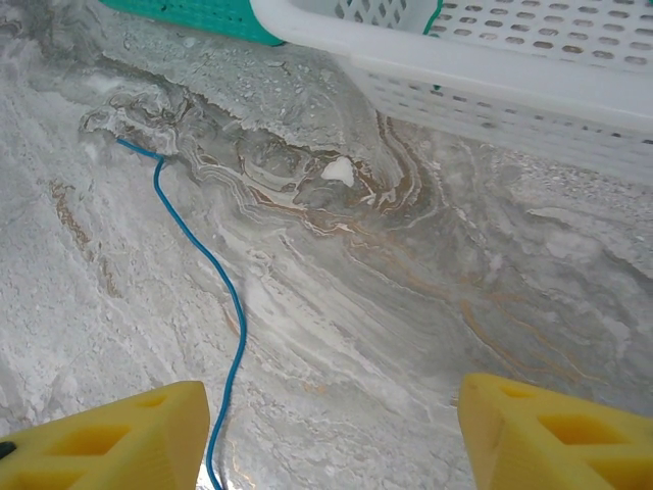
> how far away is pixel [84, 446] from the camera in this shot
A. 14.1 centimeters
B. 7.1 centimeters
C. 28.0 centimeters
B. 7.1 centimeters
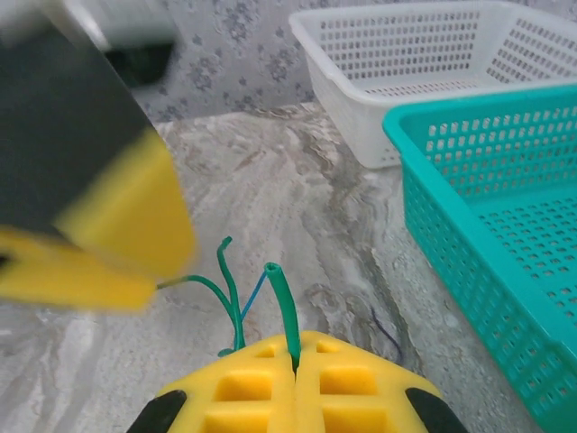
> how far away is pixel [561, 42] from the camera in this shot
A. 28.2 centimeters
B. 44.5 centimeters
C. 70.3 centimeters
B. 44.5 centimeters
